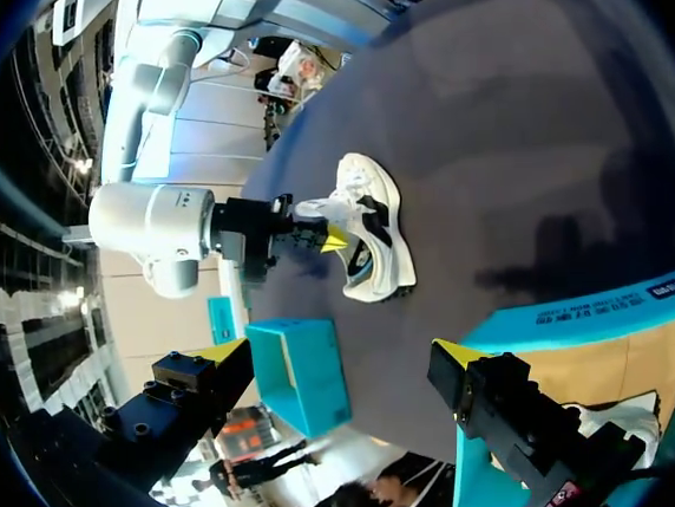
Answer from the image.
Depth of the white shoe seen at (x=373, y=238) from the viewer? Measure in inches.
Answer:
I'd estimate 15.3 in.
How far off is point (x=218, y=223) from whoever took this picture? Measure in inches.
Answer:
It's roughly 11.2 in from the lens.
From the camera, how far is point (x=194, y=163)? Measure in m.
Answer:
I'd say 2.001 m.
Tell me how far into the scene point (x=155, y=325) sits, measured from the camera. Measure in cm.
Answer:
181.0 cm from the camera.
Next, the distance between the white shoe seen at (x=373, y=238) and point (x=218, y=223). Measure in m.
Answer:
About 0.229 m, straight-line.
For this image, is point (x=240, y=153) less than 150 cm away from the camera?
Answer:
no
